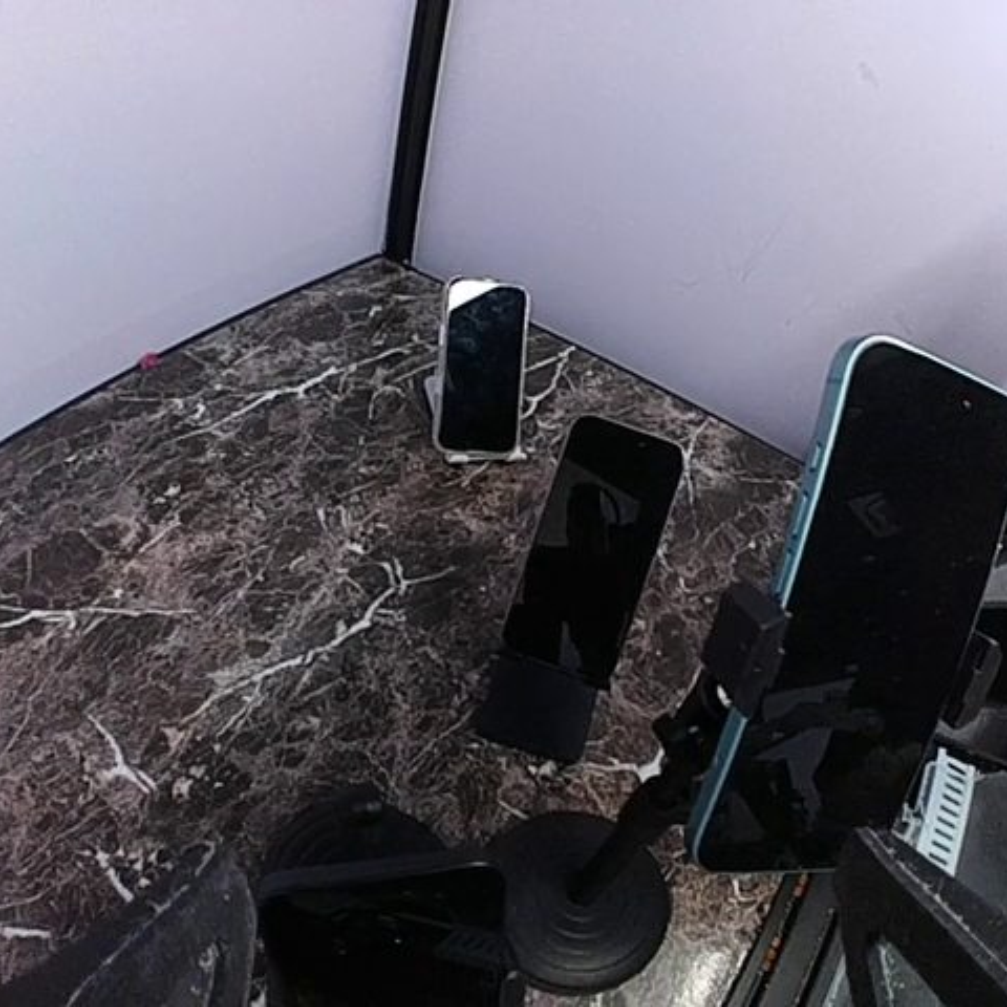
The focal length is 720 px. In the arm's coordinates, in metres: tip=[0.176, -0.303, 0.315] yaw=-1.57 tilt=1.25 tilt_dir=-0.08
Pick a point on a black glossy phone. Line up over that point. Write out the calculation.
Black glossy phone: pixel (617, 477)
Where the gripper would land: below the picture
Gap right in the picture: about 0.079 m
Gap up in the picture: about 0.279 m
Picture right, in the arm's axes = (cos(yaw), sin(yaw)) = (cos(-1.57), sin(-1.57)) = (0.001, -1.000)
Picture up, in the arm's axes = (-sin(yaw), cos(yaw)) = (1.000, 0.001)
Move = gap right * picture right + gap up * picture up = 0.079 * (0.001, -1.000) + 0.279 * (1.000, 0.001) = (0.279, -0.079) m
Target = tip + move = (0.176, -0.303) + (0.279, -0.079) = (0.455, -0.382) m
Length of the move = sqrt(0.279^2 + (-0.079)^2) = 0.290 m
Lined up already (within 0.02 m)? 0.290 >= 0.02, so no
